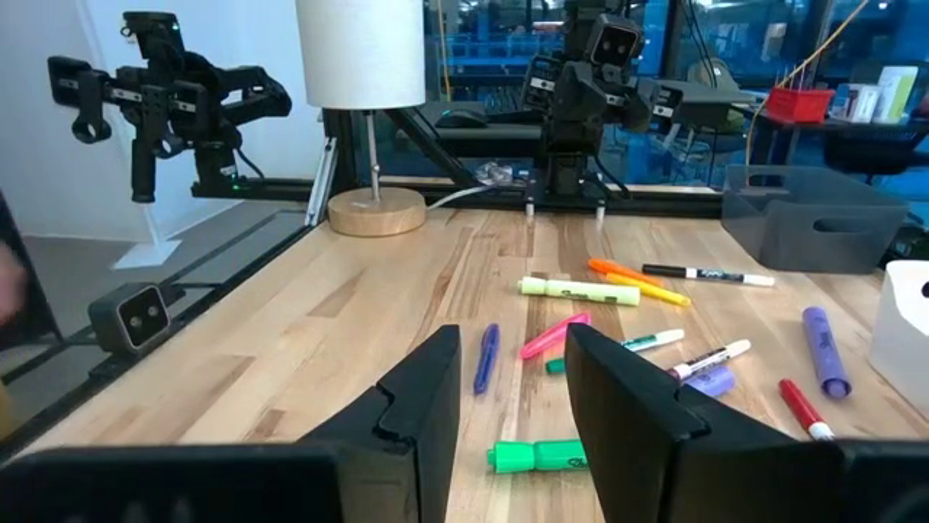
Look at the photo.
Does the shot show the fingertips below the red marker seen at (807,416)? No.
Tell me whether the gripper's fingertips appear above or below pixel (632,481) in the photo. Above.
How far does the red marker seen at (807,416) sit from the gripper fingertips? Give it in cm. Approximately 31.3 cm.
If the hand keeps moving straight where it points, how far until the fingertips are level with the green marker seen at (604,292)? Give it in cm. Approximately 33.5 cm.
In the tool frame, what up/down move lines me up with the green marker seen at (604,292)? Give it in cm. Down 13.9 cm.
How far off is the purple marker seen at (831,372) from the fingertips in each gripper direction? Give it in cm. Right 25.9 cm, then down 14.6 cm, then forward 20.5 cm.
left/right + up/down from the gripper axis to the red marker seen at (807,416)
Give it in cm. Right 21.7 cm, then down 15.4 cm.
